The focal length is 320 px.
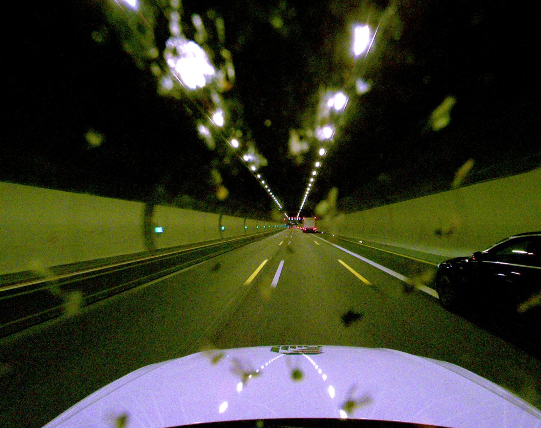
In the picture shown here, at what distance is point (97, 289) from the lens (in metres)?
7.07

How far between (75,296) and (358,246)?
1858 cm

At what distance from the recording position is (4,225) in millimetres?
11228

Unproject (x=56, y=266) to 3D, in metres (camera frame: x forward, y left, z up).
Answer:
(12.96, 8.27, -2.02)

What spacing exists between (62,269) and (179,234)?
14757 millimetres

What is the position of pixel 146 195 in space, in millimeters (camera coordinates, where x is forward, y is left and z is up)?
(20463, 7634, 1137)

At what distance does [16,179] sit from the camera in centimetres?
1141

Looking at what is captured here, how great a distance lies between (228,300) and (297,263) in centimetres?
639

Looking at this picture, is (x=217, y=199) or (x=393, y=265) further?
(x=217, y=199)

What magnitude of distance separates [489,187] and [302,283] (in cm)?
800

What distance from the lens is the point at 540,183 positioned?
8.61 meters

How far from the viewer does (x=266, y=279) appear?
9073 mm

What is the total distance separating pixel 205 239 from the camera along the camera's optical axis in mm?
33543

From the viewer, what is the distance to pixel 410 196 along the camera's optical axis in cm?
1841

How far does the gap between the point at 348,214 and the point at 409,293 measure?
116 ft

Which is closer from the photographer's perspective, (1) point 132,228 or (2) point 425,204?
(2) point 425,204

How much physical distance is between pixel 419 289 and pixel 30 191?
1324 cm

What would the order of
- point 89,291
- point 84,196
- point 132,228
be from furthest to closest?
point 132,228
point 84,196
point 89,291

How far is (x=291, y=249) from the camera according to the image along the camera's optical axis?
20114 mm

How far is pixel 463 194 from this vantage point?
12.7 meters

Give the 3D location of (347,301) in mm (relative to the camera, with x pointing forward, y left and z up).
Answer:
(6149, -1551, -1714)

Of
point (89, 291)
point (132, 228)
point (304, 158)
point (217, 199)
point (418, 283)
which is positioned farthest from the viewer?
point (217, 199)

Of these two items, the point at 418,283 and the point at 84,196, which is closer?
the point at 418,283
